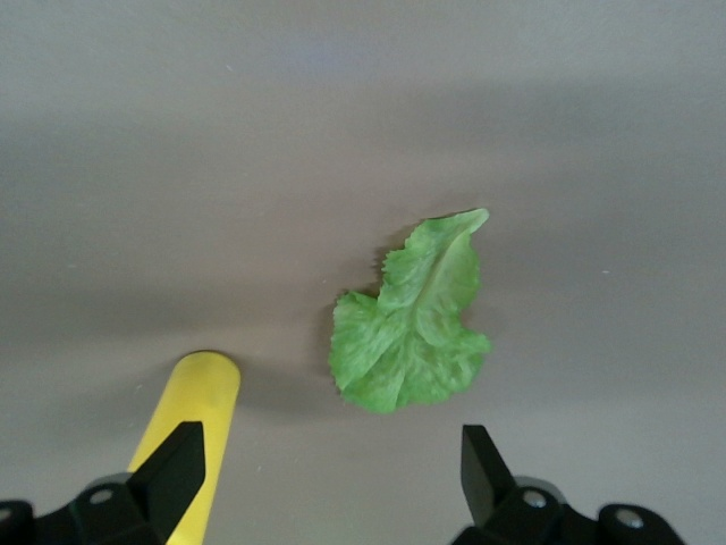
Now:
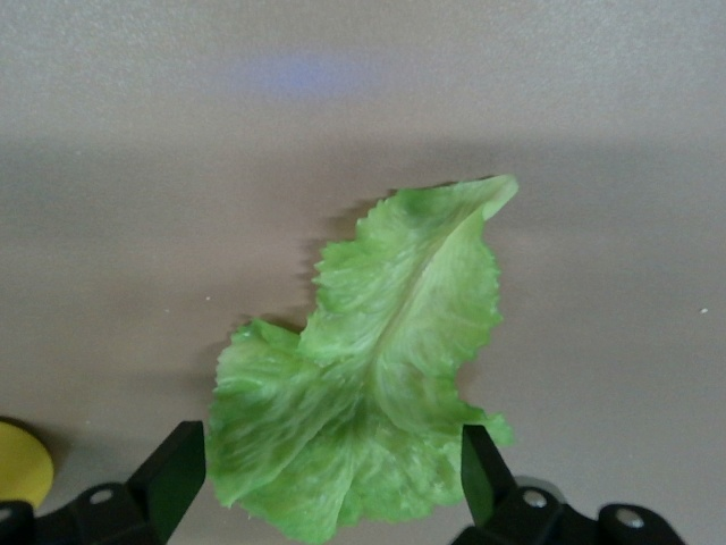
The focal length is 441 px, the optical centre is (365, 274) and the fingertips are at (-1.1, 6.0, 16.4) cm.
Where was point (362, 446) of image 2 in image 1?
[409, 358]
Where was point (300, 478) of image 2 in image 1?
[375, 377]
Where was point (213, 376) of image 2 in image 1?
[332, 322]
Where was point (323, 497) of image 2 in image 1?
[389, 386]
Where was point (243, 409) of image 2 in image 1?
[348, 338]
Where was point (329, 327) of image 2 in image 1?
[391, 293]
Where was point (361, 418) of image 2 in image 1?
[408, 341]
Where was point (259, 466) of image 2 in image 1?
[357, 368]
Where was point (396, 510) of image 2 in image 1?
[429, 395]
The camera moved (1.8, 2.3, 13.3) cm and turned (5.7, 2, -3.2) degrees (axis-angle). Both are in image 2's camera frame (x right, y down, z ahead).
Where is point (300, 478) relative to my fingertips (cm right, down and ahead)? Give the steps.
Same point in image 1: (375, 377)
Lens distortion: small
Without the rotation = (375, 377) rotated by (-5.7, -2, 3.2) degrees = (352, 424)
Disparity in y = 424 - 478 = -54 px
Pixels from centre = 424 - 274 = 150 px
Depth = (focal length * move down - pixels from centre * move ahead) / disparity = (441 * 2.3 - 150 * 13.3) / (-54) = (1014.3 - 1995) / (-54) = -980.7 / (-54) = 18.2 cm
Right of the camera ≈ -2.8 cm
Down from the camera ≈ 8.6 cm
Offset = (right, down, depth) - fingertips = (-2.8, 8.6, 18.2) - (-1.1, 6.0, 16.4) = (-1.7, 2.6, 1.8) cm
Between the fingers? no
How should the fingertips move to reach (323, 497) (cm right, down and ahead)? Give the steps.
Same point in image 1: (389, 386)
Lens distortion: small
Without the rotation = (389, 386) rotated by (-5.7, -2, 3.2) degrees = (366, 435)
Disparity in y = 435 - 497 = -62 px
Pixels from centre = 435 - 274 = 161 px
Depth = (focal length * move down - pixels from centre * move ahead) / disparity = (441 * 2.3 - 161 * 13.3) / (-62) = (1014.3 - 2141.3) / (-62) = -1127 / (-62) = 18.2 cm
Right of the camera = (x - centre x) * depth / focal length = (323 - 365) * 18.2 / 441 = -1.7 cm
Down from the camera = (y - centre y) * depth / focal length = (497 - 274) * 18.2 / 441 = 9.2 cm
Offset = (right, down, depth) - fingertips = (-1.7, 9.2, 18.2) - (-1.1, 6.0, 16.4) = (-0.6, 3.2, 1.8) cm
Between the fingers? no
